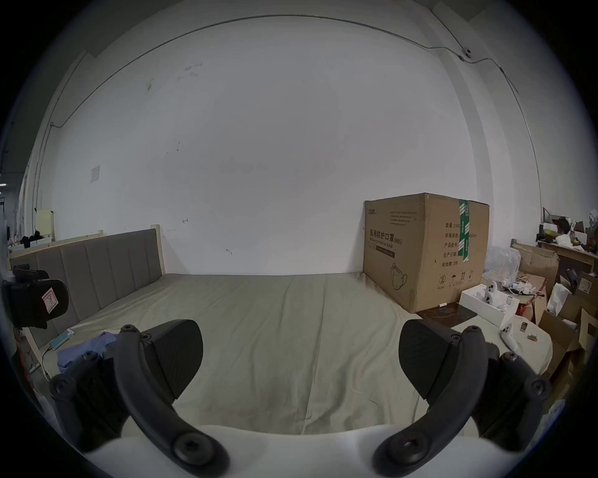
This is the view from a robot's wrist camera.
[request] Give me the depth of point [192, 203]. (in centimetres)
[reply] 108.3cm
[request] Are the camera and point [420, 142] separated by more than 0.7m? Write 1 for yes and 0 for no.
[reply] 1
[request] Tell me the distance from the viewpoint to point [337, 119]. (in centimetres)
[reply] 102.8cm
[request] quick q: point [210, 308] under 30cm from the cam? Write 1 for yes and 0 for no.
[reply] 0
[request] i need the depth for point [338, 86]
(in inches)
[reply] 38.5in
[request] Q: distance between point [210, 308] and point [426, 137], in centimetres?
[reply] 185.4cm
